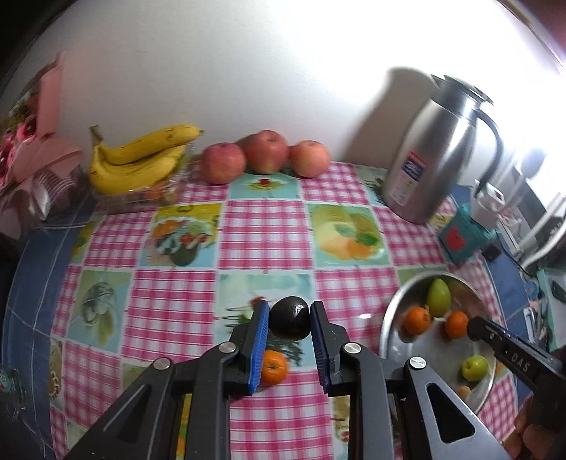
- Guess how far the spot at pixel (153, 194) is from the lens. Report lengths in cm. Number only.
= 29.8
- Distance, the spot at pixel (143, 194) to the spot at pixel (153, 194) (cm)? Number only.
= 1.8
- What distance is the spot at pixel (413, 149) from the camera at (cm)? Number only.
= 27.2
- distance from camera to the spot at pixel (457, 272) (cm)? Number only.
= 30.1
